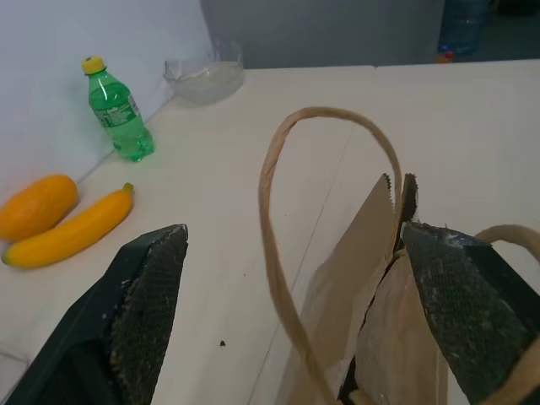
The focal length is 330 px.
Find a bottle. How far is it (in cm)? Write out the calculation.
Pixel: (111, 100)
Endpoints: (89, 57), (140, 159)
Span in pixels = sqrt((140 - 89)**2 + (159 - 57)**2) = 114 px
True span ~ 16.5 cm
Distance from the camera = focal length * true span / span in pixels = 330 * 16.5 / 114 = 47.8 cm
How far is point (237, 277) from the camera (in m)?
0.340
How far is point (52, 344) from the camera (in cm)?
5.7
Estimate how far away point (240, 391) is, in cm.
25.9
